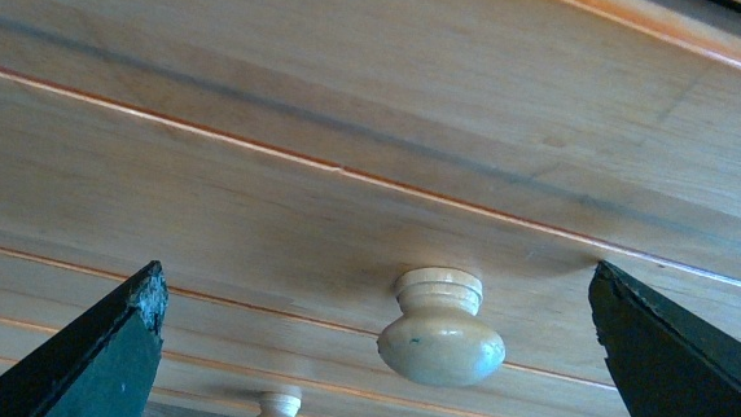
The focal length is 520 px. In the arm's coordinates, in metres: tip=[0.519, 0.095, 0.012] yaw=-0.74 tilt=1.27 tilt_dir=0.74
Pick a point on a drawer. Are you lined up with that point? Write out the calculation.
Drawer: pixel (237, 231)
Spot straight below the gripper: (367, 273)
Gap right in the image ≈ -0.026 m
Gap up in the image ≈ 0.006 m
Image right, in the arm's axes = (cos(yaw), sin(yaw)) = (cos(-0.74), sin(-0.74)) = (0.738, -0.674)
Image up, in the arm's axes = (-sin(yaw), cos(yaw)) = (0.674, 0.738)
Move = gap right × image right + gap up × image up = -0.026 × (0.738, -0.674) + 0.006 × (0.674, 0.738) = (-0.015, 0.022) m
Goal = tip + move = (0.519, 0.095) + (-0.015, 0.022) = (0.504, 0.117) m
Distance to move = √((-0.015)² + 0.022²) = 0.027 m
Lined up (within 0.02 m)? 0.027 ≥ 0.02, so no
